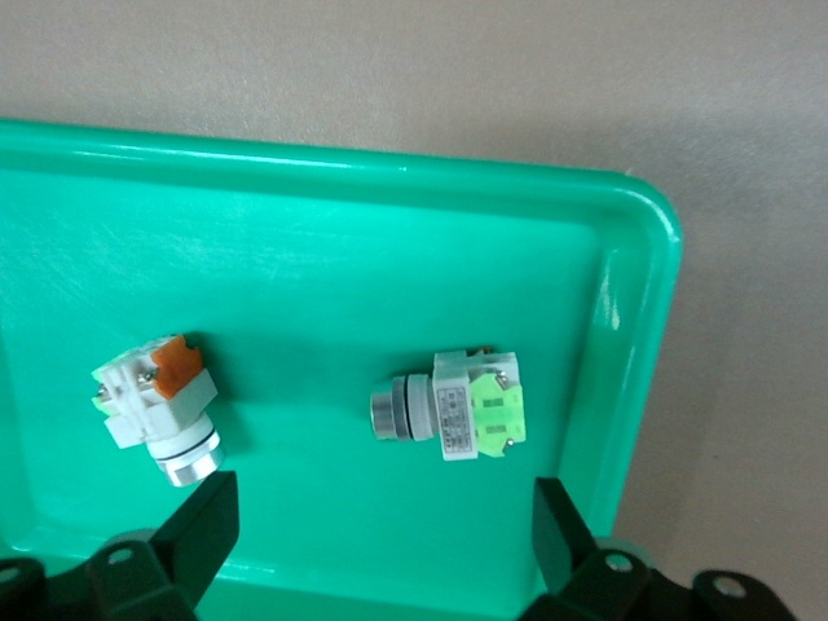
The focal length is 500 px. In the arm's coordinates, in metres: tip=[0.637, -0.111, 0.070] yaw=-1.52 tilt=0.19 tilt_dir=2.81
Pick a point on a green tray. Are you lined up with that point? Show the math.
Green tray: pixel (320, 271)
Where the gripper would land: (400, 438)
Gap right in the picture: about -0.036 m
Gap up in the picture: about 0.066 m
Picture right, in the arm's axes = (cos(yaw), sin(yaw)) = (cos(-1.52), sin(-1.52)) = (0.051, -0.999)
Picture up, in the arm's axes = (-sin(yaw), cos(yaw)) = (0.999, 0.051)
Move = gap right * picture right + gap up * picture up = -0.036 * (0.051, -0.999) + 0.066 * (0.999, 0.051) = (0.064, 0.039) m
Target = tip + move = (0.637, -0.111) + (0.064, 0.039) = (0.701, -0.072) m
Distance to move = sqrt(0.064^2 + 0.039^2) = 0.075 m
Lined up (within 0.02 m)? 0.075 >= 0.02, so no
